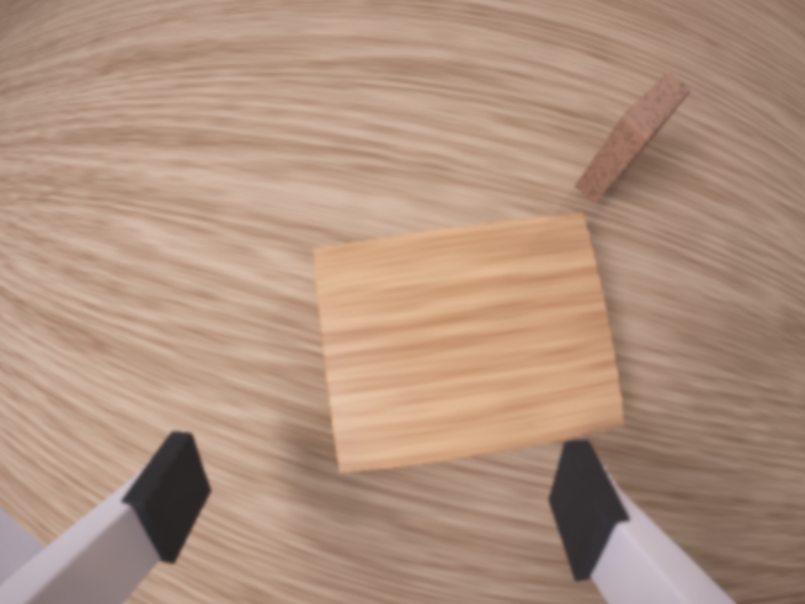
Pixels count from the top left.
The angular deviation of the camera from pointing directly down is 12°.
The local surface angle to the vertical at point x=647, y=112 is 90°.
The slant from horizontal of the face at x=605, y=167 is 90°.
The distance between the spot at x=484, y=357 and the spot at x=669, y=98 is 11.7 cm.
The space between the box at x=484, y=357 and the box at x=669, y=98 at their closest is 1.7 cm.
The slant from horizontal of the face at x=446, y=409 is 0°.
